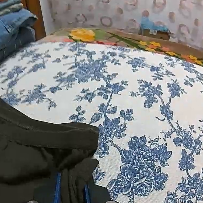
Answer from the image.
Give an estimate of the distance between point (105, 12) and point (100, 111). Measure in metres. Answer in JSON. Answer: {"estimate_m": 1.939}
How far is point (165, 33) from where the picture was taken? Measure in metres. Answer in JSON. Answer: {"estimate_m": 1.587}
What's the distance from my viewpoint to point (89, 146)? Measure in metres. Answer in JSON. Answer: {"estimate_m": 0.152}
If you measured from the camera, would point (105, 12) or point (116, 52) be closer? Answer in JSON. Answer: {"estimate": "point (116, 52)"}
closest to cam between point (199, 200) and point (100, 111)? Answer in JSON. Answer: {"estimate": "point (199, 200)"}
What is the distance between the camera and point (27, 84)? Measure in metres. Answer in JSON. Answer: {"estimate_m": 0.252}
